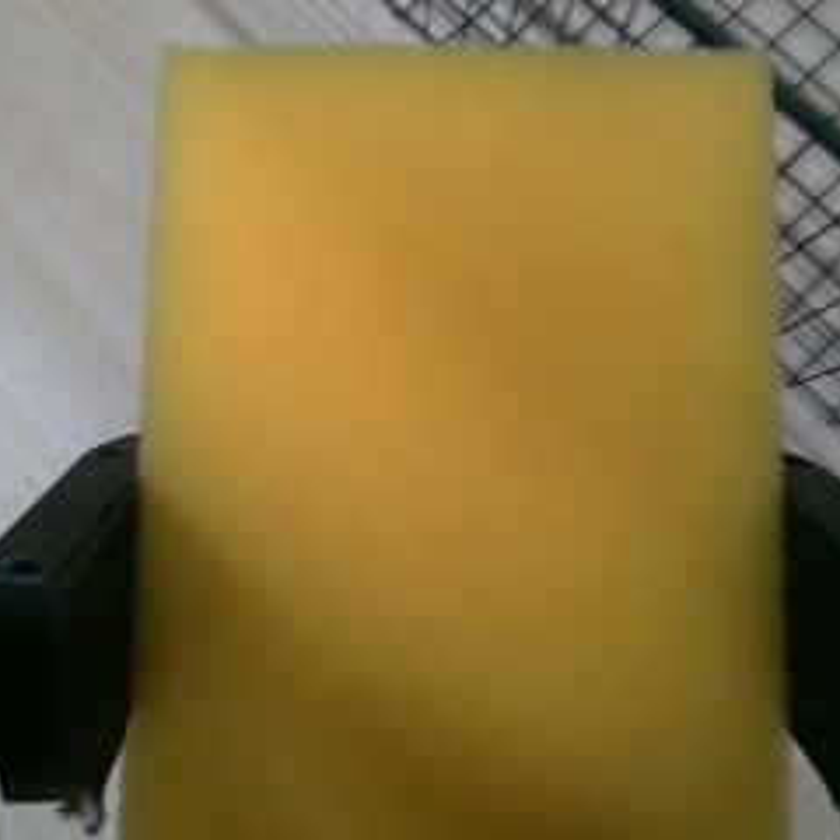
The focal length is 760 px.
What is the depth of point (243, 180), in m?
0.078
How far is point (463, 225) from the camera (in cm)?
7.7
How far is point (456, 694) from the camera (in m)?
0.075
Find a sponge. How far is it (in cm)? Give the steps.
Pixel: (463, 435)
Opposite edges: (145, 442), (775, 442)
Size in pixels = 775 - 145 = 630 px
Real size ~ 6.5 cm
Distance from the camera = focal length * real size / size in pixels = 760 * 6.5 / 630 = 7.8 cm
